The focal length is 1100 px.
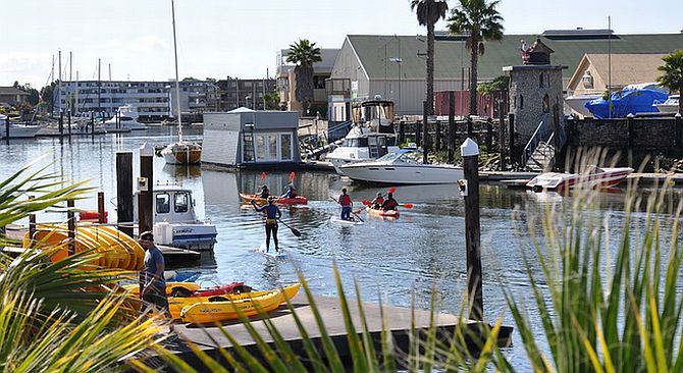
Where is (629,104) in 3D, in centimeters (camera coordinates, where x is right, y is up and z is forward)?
(1551, 442, 5938)

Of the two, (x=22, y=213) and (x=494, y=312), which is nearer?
(x=22, y=213)

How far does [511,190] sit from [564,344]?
4326 centimetres

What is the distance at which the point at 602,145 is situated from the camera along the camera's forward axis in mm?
51531

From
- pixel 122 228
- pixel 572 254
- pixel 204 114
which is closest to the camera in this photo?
pixel 572 254

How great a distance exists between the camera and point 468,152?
17.5 meters

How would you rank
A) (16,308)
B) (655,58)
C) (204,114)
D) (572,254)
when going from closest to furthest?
(572,254)
(16,308)
(204,114)
(655,58)

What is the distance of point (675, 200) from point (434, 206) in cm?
871

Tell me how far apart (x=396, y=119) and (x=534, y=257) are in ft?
142

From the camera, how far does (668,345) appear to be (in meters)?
3.97

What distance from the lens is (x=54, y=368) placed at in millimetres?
5371

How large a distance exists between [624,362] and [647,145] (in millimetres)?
49152

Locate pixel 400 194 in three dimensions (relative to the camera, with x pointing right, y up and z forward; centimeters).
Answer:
(247, -32, 4650)

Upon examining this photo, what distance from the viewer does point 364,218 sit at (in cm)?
3616

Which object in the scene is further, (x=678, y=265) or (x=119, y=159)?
(x=119, y=159)

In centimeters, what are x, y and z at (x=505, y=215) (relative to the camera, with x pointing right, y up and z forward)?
(555, -98, 3738)

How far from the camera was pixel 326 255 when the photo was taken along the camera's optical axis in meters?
28.6

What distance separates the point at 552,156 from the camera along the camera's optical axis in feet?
167

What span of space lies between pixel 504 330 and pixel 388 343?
1253cm

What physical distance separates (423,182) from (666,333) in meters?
46.1

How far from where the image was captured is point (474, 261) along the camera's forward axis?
16719mm

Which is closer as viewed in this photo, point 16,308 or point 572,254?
point 572,254

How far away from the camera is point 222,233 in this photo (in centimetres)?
3341
